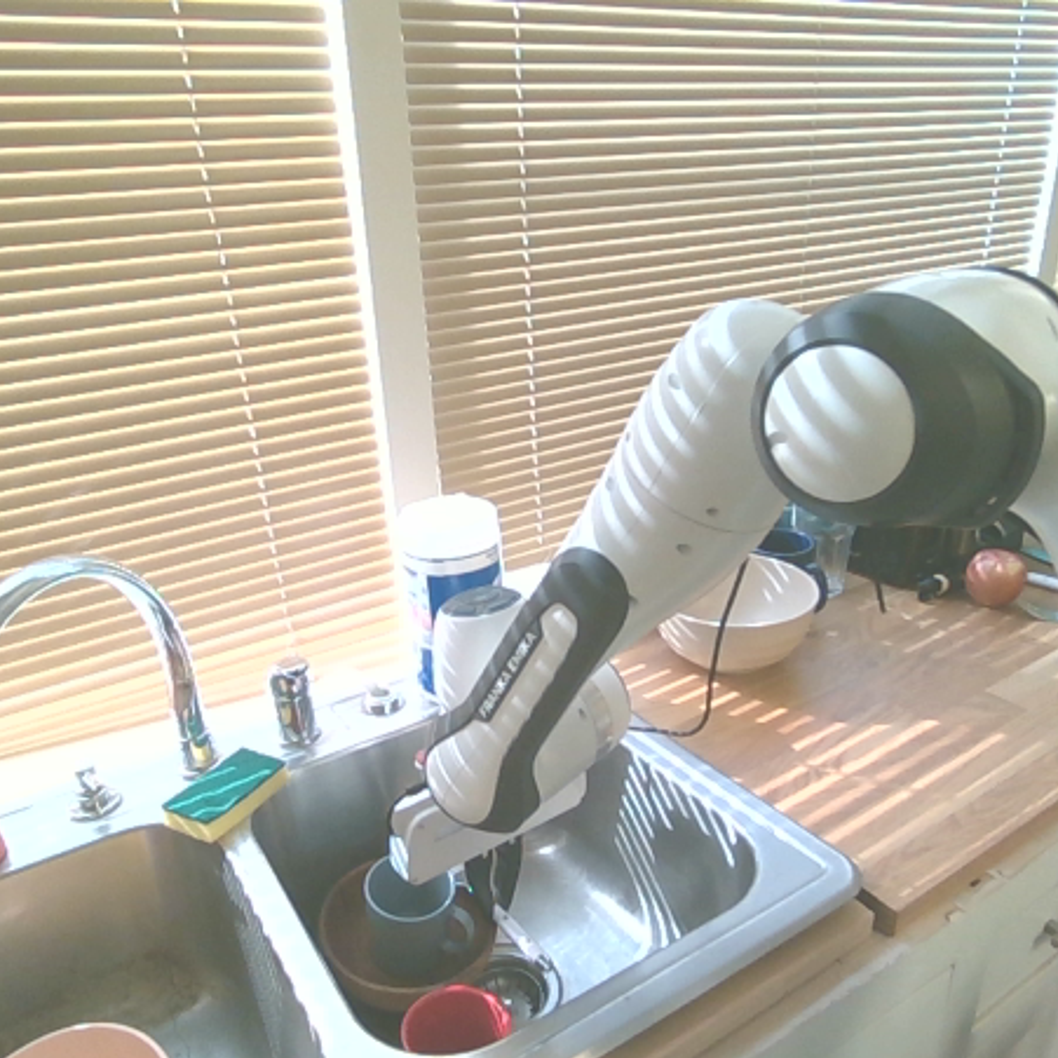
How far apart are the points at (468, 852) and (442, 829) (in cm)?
4.3
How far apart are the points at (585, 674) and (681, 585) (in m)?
0.08
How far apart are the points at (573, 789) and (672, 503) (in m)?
0.43
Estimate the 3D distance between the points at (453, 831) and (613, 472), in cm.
40.2
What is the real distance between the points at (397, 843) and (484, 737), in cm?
22.6
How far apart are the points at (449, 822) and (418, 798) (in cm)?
3.8
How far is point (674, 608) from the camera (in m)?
0.59
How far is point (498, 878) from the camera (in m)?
0.89
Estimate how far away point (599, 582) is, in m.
0.56
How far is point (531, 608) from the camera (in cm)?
59.7
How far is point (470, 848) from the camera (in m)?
0.84
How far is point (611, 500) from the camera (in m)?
0.57
